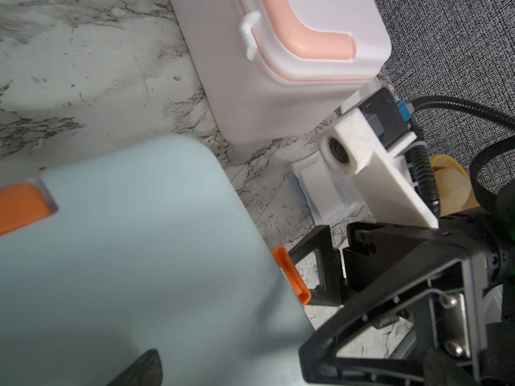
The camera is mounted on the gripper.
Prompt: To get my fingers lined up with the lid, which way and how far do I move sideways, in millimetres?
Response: 26 millimeters right

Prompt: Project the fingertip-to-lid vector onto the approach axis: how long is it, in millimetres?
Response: 183 millimeters

